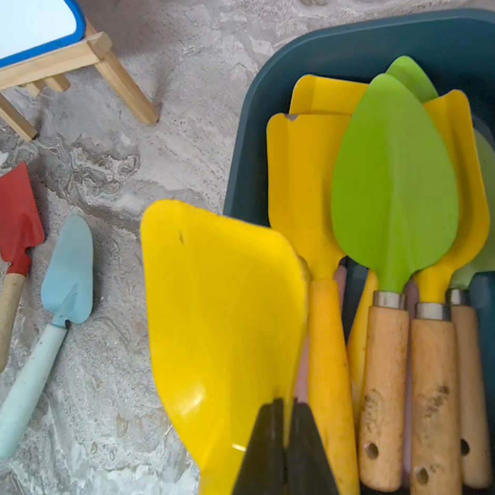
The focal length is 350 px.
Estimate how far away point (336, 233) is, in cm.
21.5
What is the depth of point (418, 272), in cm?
19.3
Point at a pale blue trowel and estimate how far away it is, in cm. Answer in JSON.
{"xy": [67, 287], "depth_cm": 32.9}
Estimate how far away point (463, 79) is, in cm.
21.6
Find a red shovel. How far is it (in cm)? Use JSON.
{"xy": [11, 197], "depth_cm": 38.4}
